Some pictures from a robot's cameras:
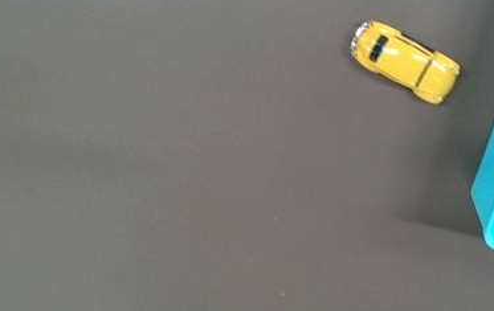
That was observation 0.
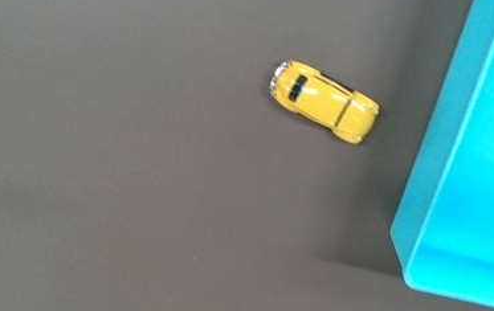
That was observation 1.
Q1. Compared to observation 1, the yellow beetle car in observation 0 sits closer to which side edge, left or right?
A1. Right

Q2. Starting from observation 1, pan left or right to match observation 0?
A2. Left

